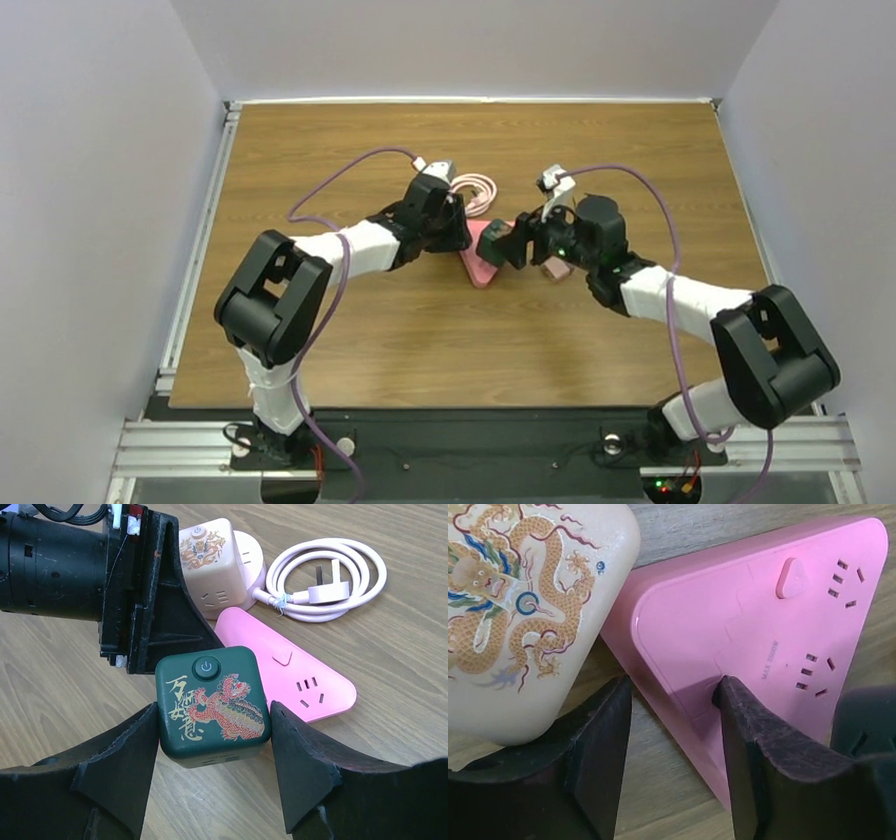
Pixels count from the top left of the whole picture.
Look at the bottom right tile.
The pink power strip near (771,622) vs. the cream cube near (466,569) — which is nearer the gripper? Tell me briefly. Nearer: the pink power strip
